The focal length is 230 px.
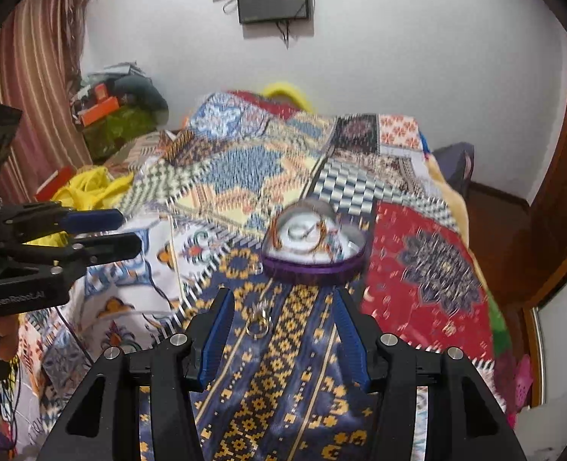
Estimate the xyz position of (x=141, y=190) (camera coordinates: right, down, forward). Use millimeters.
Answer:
(-316, -92, 451)

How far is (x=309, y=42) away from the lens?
3.261 ft

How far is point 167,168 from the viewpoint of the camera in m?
0.490

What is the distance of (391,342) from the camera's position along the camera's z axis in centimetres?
7.0

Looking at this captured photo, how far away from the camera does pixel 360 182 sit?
13.15 inches

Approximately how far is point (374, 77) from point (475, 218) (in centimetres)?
105.9

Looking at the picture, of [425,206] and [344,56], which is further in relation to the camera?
[344,56]

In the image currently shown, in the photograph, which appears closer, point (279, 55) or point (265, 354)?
point (265, 354)

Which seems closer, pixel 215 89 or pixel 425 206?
pixel 425 206

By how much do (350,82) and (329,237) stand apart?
1.271 metres

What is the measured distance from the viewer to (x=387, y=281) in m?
0.207

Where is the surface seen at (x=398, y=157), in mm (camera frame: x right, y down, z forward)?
(301, -194, 542)

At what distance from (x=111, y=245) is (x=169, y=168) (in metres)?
0.434

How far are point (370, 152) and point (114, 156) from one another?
1.227 m

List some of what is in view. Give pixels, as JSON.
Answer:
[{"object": "small ring", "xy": [258, 323]}]

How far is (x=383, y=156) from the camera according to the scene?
1.810 feet

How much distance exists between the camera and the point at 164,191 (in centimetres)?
31.5

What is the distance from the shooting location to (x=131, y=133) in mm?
1309
